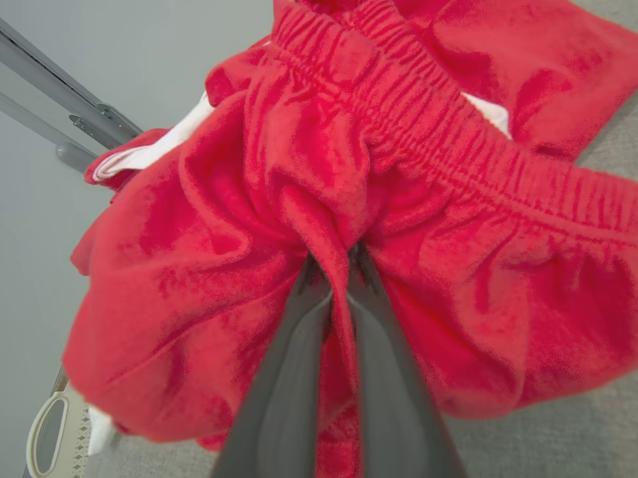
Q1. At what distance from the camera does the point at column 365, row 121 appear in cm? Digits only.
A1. 8.9

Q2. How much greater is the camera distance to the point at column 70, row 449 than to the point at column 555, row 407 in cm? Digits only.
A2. 8.3

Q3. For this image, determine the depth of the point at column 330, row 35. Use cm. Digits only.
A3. 8.9

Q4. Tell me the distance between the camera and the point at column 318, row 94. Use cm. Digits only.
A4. 9.3

